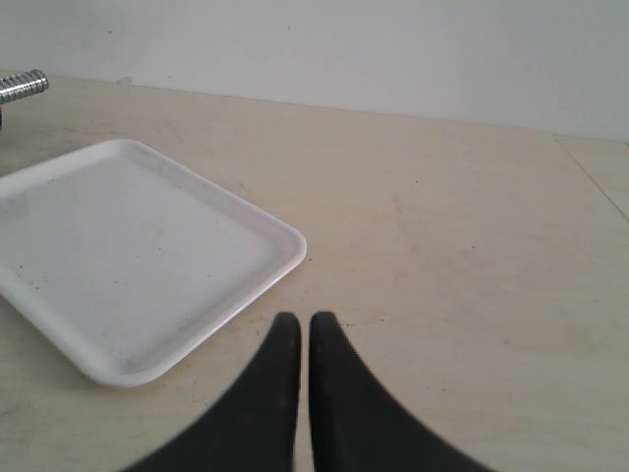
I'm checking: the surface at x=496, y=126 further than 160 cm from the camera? no
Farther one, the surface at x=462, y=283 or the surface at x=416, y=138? surface at x=416, y=138
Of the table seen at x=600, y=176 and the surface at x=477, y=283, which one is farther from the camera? table seen at x=600, y=176
